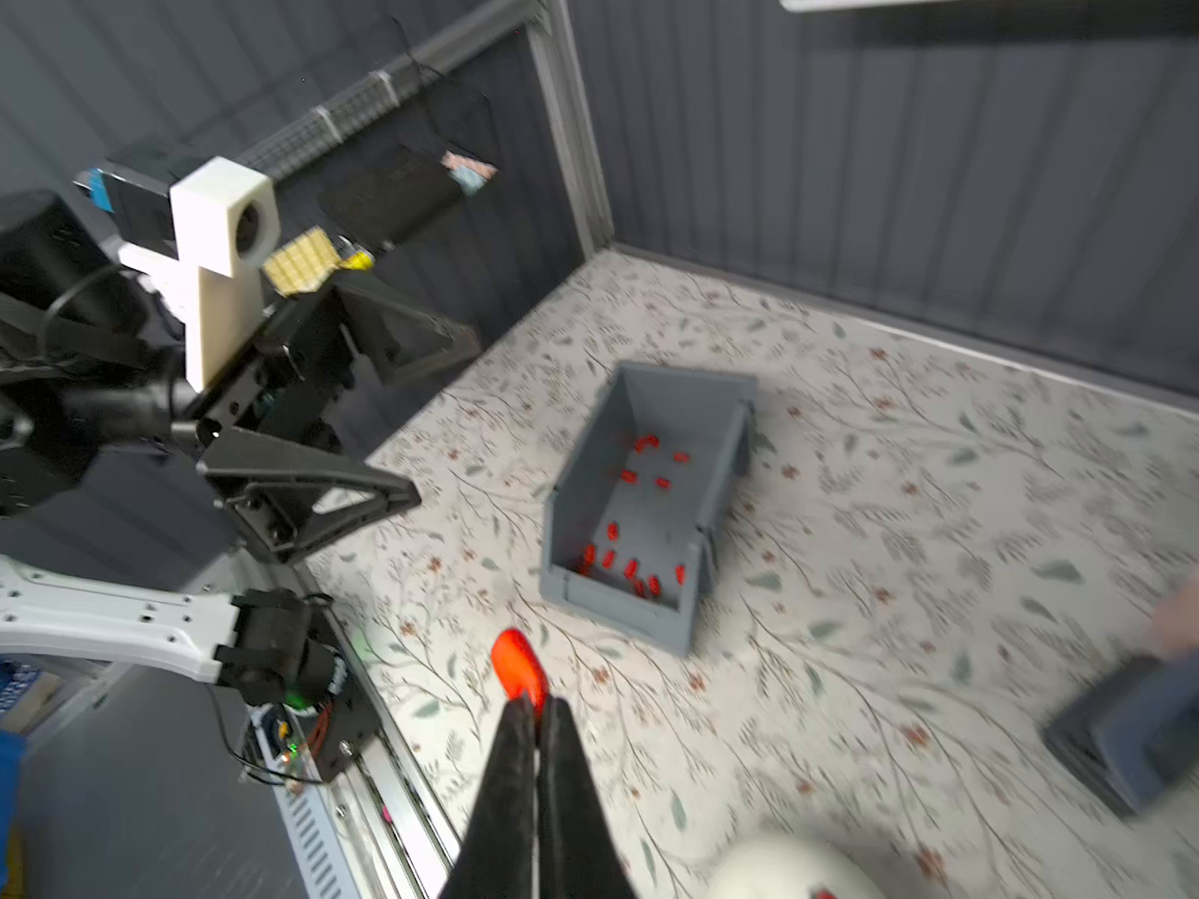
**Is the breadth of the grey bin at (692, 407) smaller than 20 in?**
Yes.

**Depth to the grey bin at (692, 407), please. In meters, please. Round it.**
0.57 m.

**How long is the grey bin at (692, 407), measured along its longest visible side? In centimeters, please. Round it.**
26 cm.

